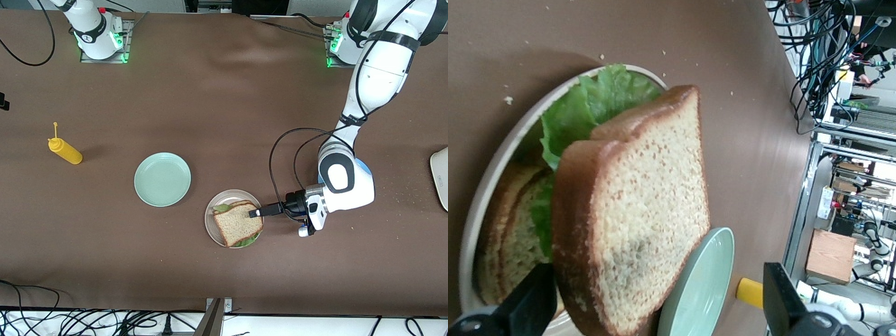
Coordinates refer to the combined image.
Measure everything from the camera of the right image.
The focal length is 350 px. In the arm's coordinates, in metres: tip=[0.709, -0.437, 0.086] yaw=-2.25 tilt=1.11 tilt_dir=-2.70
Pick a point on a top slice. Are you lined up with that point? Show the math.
Top slice: at (635, 215)
Spot straight below the gripper: (644, 262)
Offset right in the picture ≈ 0.001 m
Offset up in the picture ≈ 0.028 m
Picture right, in the arm's axes = (cos(yaw), sin(yaw)) = (cos(-2.25), sin(-2.25)) = (-0.628, -0.778)
Picture up, in the arm's axes = (-sin(yaw), cos(yaw)) = (0.778, -0.628)
Move = offset right × picture right + offset up × picture up = 0.001 × (-0.628, -0.778) + 0.028 × (0.778, -0.628) = (0.021, -0.018) m
Target = tip + move = (0.709, -0.437) + (0.021, -0.018) = (0.730, -0.455) m
Distance to move = √(0.021² + (-0.018)²) = 0.028 m
Lined up (within 0.02 m)? 0.028 ≥ 0.02, so no
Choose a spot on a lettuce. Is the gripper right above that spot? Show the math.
Lettuce: at (590, 107)
Spot straight below the gripper: (644, 262)
Offset right in the picture ≈ 0.034 m (measured parallel to the ground, though from here the point appears left of the landing spot)
Offset up in the picture ≈ 0.058 m
Picture right, in the arm's axes = (cos(yaw), sin(yaw)) = (cos(-2.25), sin(-2.25)) = (-0.628, -0.778)
Picture up, in the arm's axes = (-sin(yaw), cos(yaw)) = (0.778, -0.628)
Move = offset right × picture right + offset up × picture up = 0.034 × (-0.628, -0.778) + 0.058 × (0.778, -0.628) = (0.024, -0.063) m
Target = tip + move = (0.709, -0.437) + (0.024, -0.063) = (0.733, -0.500) m
Distance to move = √(0.024² + (-0.063)²) = 0.067 m
Lined up (within 0.02 m)? 0.067 ≥ 0.02, so no
